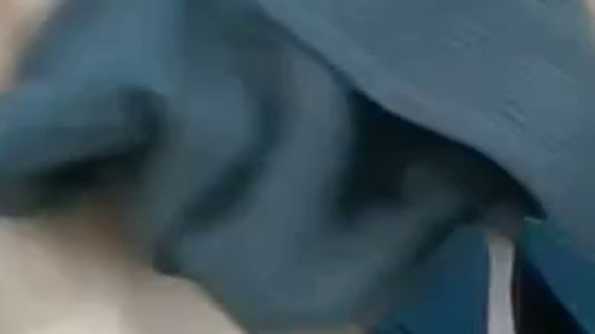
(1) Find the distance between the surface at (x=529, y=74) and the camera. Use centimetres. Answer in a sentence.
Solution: Along the camera's viewing axis, the surface at (x=529, y=74) is 26.8 centimetres out.
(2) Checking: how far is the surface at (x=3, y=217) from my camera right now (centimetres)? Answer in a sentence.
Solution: Measured from the camera, the surface at (x=3, y=217) is 37.6 centimetres away.
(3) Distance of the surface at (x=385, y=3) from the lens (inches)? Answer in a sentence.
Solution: From the lens, the surface at (x=385, y=3) is about 11.7 inches away.
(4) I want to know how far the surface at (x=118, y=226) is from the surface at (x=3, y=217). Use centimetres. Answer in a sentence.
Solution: distance from the surface at (x=118, y=226) to the surface at (x=3, y=217) is roughly 6.0 centimetres
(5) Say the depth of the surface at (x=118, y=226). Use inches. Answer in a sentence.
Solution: The estimated depth of the surface at (x=118, y=226) from the camera is 14.0 inches.
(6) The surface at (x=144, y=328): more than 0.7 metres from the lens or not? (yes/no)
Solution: no
